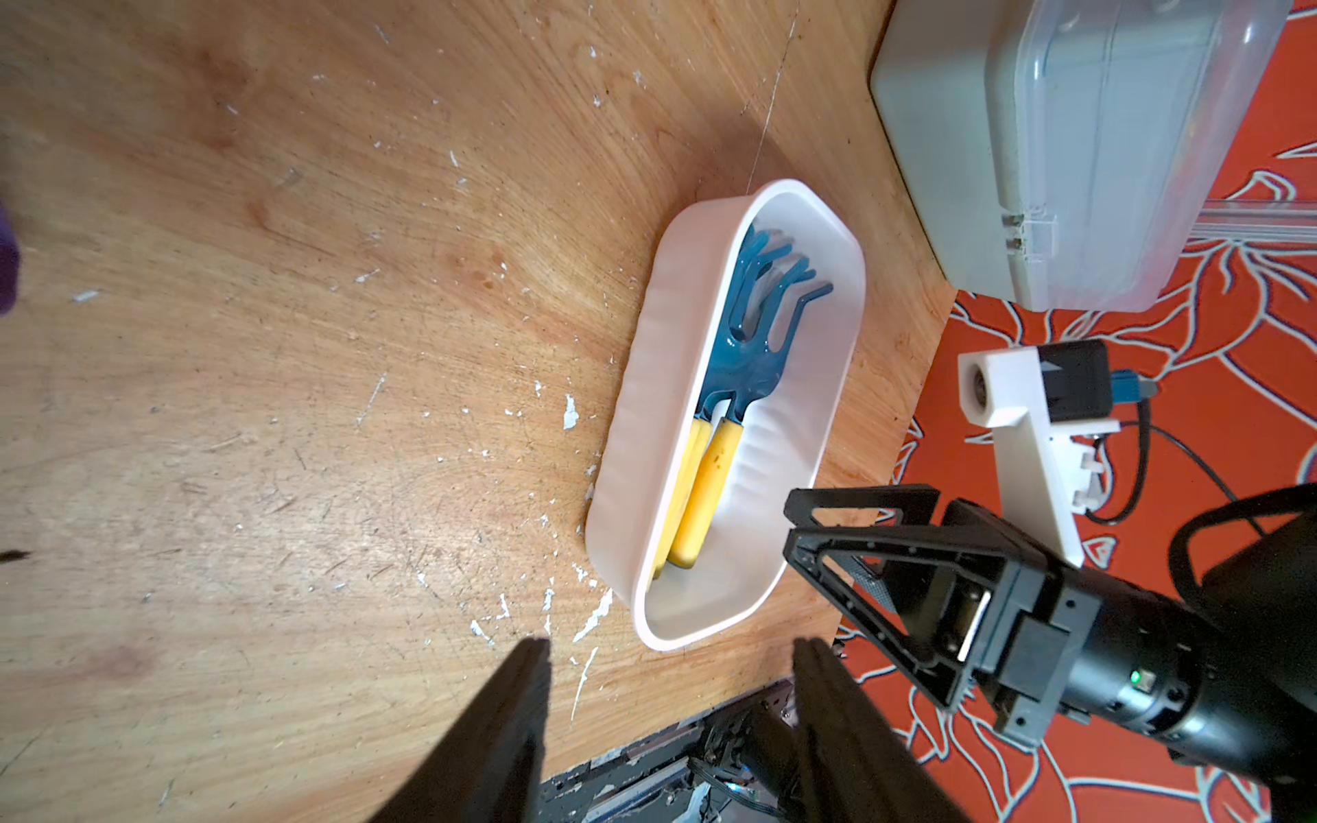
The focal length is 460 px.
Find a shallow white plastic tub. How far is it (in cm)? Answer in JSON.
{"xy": [710, 595], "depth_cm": 31.0}
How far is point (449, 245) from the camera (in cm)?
18.5
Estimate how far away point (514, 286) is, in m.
0.209
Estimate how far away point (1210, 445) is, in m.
0.590
